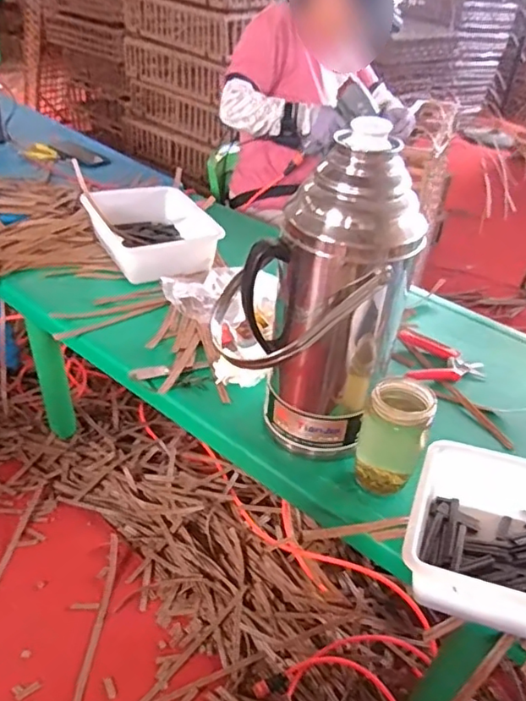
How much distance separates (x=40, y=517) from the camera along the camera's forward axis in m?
1.215

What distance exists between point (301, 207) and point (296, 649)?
31.53 inches

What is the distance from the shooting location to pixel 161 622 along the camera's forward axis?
1.032 m

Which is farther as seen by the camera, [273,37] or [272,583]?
[273,37]

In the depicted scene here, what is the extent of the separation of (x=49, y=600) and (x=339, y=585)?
58.6 cm

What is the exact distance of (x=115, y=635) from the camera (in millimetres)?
1001

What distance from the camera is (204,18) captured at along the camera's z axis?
249.2 cm

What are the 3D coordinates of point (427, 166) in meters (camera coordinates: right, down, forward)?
(0.420, -0.454, 1.532)

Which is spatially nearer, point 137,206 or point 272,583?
point 272,583

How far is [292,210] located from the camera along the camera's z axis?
63.2cm

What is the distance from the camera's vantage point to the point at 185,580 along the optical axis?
43.57 inches

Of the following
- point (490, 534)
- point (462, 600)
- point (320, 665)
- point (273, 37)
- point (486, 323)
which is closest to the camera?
point (462, 600)

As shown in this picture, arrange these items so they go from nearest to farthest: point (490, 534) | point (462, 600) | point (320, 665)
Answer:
point (462, 600)
point (490, 534)
point (320, 665)

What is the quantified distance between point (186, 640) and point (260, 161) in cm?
127.1

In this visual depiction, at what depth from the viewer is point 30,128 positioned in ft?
5.677

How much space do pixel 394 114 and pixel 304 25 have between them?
1.113 feet

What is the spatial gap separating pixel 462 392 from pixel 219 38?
2106mm

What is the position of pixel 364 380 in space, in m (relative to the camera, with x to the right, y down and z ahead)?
(0.125, 0.041, 0.690)

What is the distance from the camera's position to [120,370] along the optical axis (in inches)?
33.61

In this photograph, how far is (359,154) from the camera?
58.5cm

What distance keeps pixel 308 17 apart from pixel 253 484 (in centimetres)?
124.0

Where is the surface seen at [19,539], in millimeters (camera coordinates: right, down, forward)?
(-520, 405, 1157)

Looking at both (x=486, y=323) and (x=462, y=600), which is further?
(x=486, y=323)
